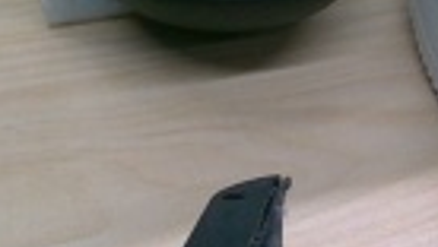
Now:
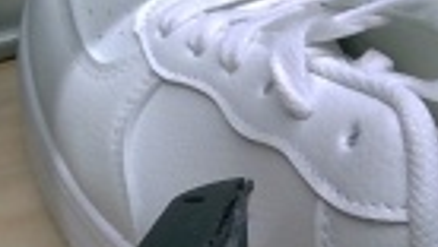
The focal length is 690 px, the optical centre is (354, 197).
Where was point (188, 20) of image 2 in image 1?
out of view
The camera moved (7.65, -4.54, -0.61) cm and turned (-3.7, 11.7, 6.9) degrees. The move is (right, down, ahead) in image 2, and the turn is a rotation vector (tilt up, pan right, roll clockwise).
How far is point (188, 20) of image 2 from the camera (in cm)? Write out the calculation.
In image 1: out of view, so can't triangulate
Depth ≈ 17.8 cm
